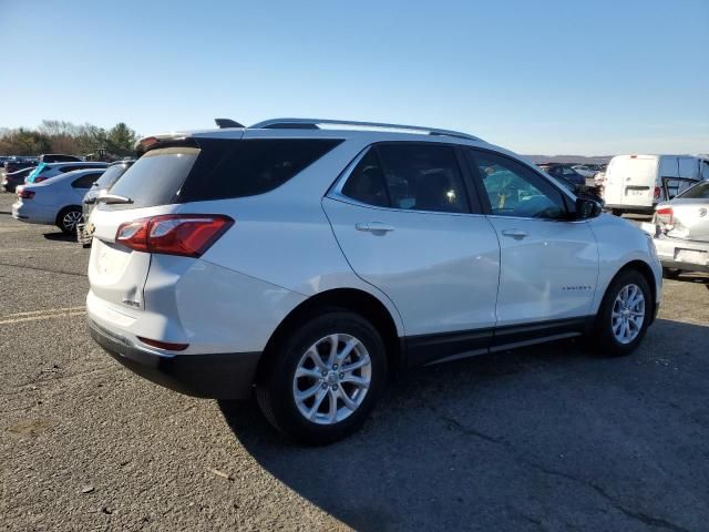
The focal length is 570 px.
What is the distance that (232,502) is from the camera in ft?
8.93

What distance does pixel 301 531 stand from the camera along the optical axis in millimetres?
2539

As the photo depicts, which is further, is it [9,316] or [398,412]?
[9,316]

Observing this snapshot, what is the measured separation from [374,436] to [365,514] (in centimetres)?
79

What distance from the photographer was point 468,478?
299 cm

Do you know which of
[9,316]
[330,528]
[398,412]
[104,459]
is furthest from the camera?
[9,316]

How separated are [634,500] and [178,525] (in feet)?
7.14

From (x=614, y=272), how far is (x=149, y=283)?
149 inches

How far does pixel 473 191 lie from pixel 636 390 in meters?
1.94

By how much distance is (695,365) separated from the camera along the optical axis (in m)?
4.81

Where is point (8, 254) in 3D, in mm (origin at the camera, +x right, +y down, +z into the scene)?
(-6101, -205, 10078)

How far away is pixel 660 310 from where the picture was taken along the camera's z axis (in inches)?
265

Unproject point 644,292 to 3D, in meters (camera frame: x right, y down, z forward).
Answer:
(2.58, 0.23, 5.10)

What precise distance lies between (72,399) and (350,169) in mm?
2388

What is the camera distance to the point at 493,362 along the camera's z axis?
4777mm

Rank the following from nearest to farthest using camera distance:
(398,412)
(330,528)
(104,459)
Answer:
(330,528)
(104,459)
(398,412)

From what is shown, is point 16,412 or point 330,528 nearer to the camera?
point 330,528

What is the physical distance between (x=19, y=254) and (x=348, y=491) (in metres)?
9.38

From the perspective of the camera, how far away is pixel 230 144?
3.12 metres

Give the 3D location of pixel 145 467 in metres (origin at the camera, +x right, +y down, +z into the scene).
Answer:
(-1.09, 1.05, 3.00)

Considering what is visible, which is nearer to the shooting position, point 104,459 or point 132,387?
point 104,459

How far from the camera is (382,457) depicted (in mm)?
3188

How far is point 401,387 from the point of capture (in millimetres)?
4215
